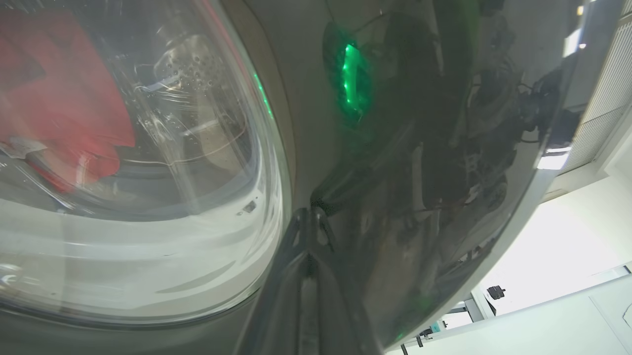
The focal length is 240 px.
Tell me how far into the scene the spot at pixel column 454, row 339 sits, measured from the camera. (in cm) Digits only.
106.4

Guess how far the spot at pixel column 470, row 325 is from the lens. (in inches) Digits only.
41.7

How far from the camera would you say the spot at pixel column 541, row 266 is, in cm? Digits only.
153.4

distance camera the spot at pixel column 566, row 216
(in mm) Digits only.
1648

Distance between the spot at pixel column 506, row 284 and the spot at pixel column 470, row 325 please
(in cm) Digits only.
78.6

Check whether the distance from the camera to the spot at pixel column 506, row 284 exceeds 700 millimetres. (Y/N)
Y.

